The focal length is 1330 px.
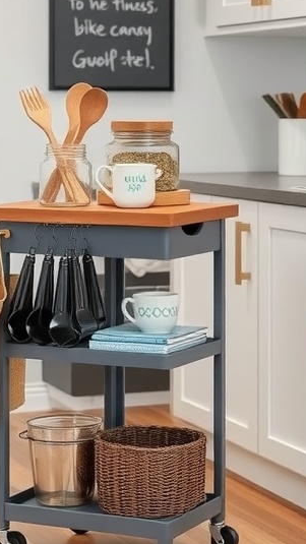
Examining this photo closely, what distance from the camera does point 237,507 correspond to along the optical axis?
3655 millimetres

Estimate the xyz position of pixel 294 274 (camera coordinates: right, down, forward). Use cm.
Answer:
(38, 1, 355)

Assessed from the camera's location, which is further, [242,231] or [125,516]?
[242,231]

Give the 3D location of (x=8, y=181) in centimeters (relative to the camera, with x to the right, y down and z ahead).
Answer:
(-51, -32, 473)

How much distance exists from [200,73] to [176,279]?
98cm

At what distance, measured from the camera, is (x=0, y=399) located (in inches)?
123

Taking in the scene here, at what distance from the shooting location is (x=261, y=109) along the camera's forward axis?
5036 millimetres

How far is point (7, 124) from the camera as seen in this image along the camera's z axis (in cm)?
470

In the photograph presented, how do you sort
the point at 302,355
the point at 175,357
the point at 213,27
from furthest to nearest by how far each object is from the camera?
the point at 213,27 → the point at 302,355 → the point at 175,357

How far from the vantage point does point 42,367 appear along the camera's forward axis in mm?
4880

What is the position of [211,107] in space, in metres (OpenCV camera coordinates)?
(0.22, -0.62, 4.96)

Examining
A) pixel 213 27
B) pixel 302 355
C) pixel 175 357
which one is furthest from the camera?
pixel 213 27

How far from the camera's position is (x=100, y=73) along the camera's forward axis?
4.73 metres

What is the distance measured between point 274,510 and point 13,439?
113cm

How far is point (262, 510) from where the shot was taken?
364 cm

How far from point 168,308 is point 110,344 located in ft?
0.51

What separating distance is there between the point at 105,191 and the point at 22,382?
1.76ft

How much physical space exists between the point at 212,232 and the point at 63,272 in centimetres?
38

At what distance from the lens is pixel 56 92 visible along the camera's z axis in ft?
15.6

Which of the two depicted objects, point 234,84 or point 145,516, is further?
point 234,84

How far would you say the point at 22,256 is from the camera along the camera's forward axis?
4.72 meters

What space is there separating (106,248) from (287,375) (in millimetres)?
849

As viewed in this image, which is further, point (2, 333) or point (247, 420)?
point (247, 420)
